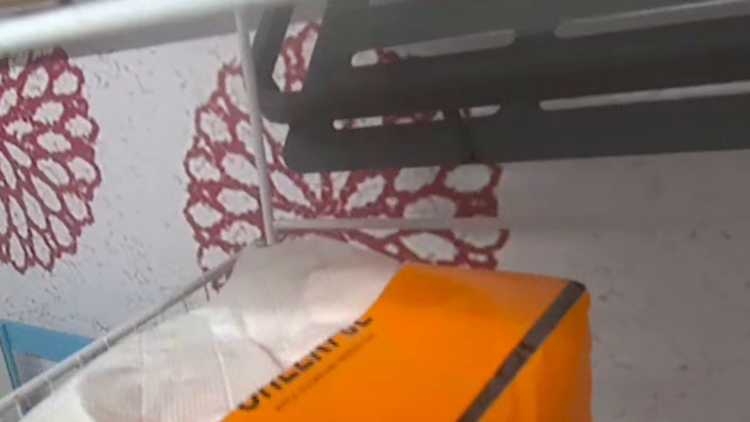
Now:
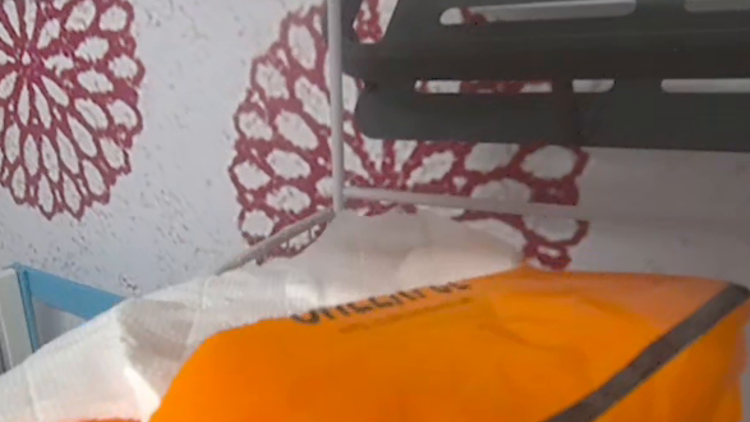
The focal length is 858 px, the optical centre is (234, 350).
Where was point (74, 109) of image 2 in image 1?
[37, 169]
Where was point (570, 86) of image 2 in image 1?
[462, 113]
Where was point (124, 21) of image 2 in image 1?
[76, 84]
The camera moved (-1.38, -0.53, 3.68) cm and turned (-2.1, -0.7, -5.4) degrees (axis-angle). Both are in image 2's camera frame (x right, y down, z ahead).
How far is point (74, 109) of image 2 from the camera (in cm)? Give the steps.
In image 1: (37, 169)
Lens distortion: small, but non-square pixels can throw off triangulation
Estimated depth ≈ 58.7 cm
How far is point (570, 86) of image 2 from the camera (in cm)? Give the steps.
In image 1: (462, 113)
Lens distortion: small, but non-square pixels can throw off triangulation
Estimated depth ≈ 29.7 cm
